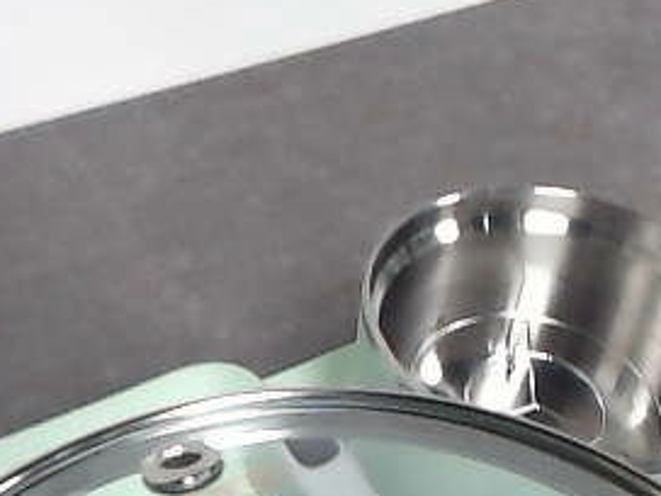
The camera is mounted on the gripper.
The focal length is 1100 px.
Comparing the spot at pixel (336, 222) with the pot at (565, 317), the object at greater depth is the spot at pixel (336, 222).
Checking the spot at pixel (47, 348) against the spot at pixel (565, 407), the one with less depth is the spot at pixel (565, 407).
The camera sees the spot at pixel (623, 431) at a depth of 46.3 cm.
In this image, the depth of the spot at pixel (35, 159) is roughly 71.6 cm.
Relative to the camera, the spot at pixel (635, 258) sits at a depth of 48.2 cm.
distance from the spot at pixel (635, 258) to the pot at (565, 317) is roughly 4.0 cm
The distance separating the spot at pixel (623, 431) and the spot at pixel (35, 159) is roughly 42.3 cm.
